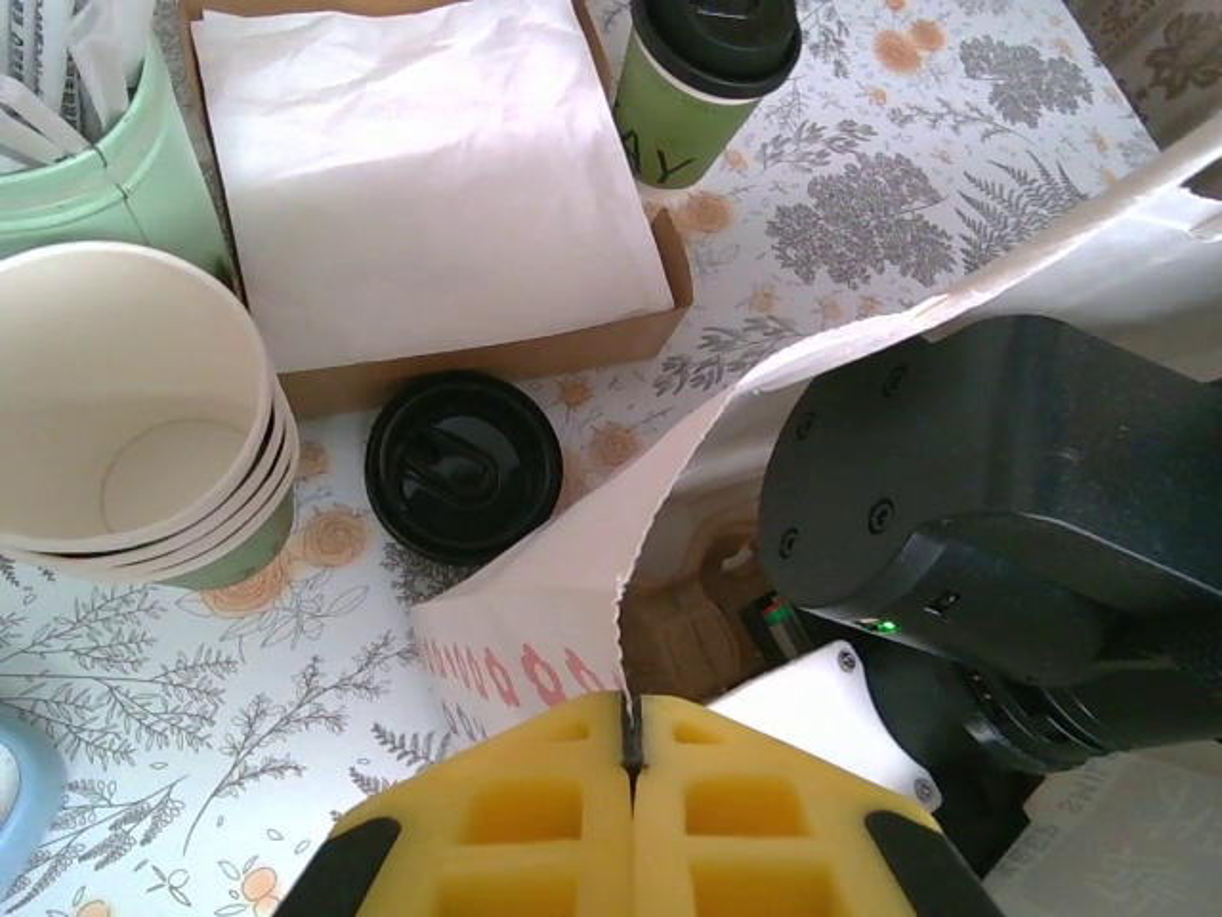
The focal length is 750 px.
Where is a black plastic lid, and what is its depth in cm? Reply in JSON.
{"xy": [732, 48], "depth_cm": 34.8}
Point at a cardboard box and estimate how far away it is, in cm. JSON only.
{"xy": [337, 390], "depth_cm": 34.0}
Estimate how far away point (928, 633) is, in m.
0.133
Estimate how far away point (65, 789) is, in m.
0.291
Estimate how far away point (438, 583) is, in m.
0.355
